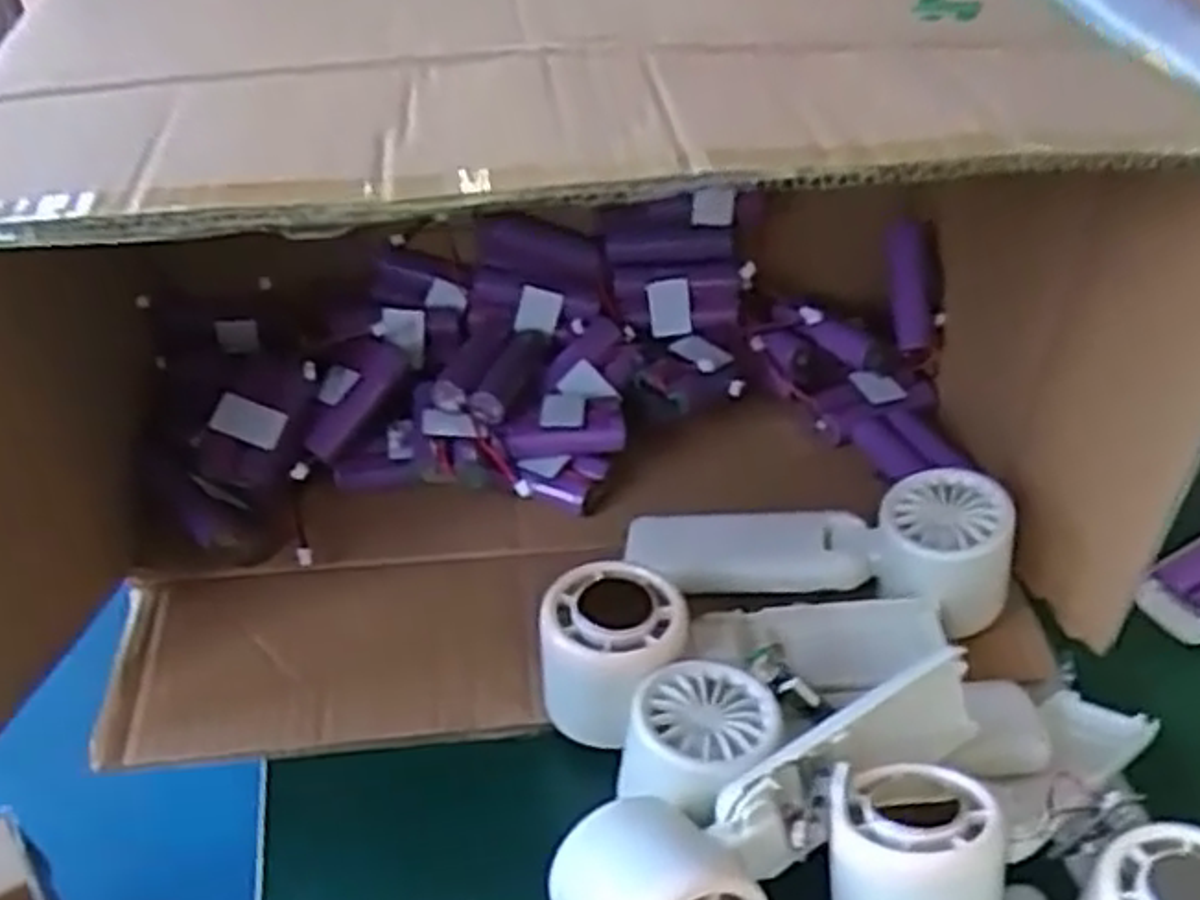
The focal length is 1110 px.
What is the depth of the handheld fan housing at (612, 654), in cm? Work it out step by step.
Endpoints: (611, 560), (611, 750)
True size: about 7.6 cm
Size in the image = 750 - 560 = 190 px
Distance from the camera = focal length * true size / size in the image = 1110 * 7.6 / 190 = 44.4 cm
